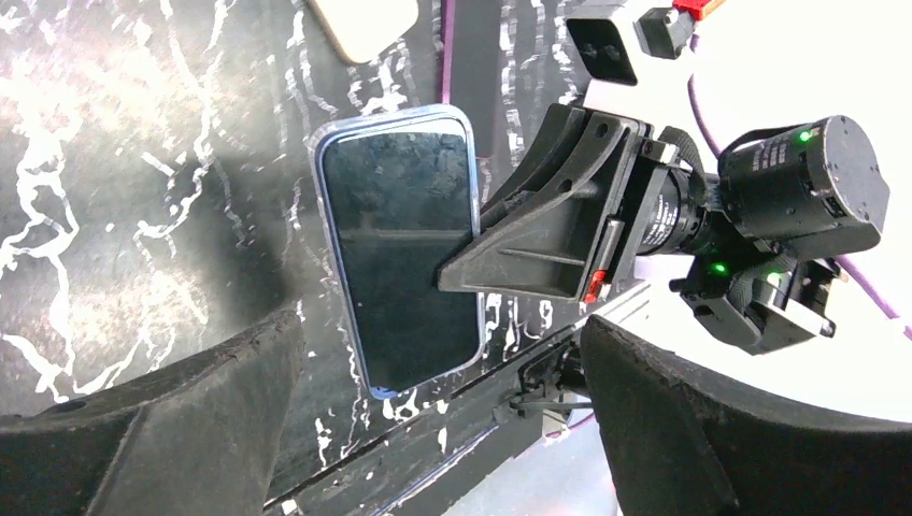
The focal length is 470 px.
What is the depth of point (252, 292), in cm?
29.8
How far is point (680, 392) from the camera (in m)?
0.084
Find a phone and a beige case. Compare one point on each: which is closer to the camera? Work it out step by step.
Phone: pixel (394, 160), depth ≈ 20.0 cm
Beige case: pixel (366, 24), depth ≈ 32.6 cm
Depths: 20.0 < 32.6
Answer: phone
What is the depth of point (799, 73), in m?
0.592
